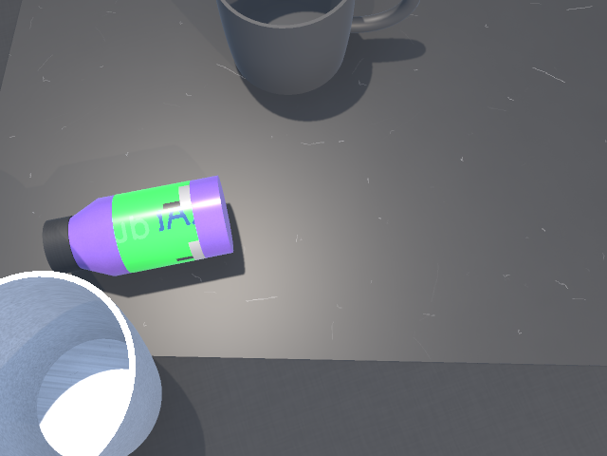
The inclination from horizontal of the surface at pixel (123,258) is 60°.
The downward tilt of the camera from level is 69°.
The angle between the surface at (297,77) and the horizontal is 85°.
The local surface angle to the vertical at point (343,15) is 1°.
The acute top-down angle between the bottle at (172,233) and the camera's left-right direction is 12°.
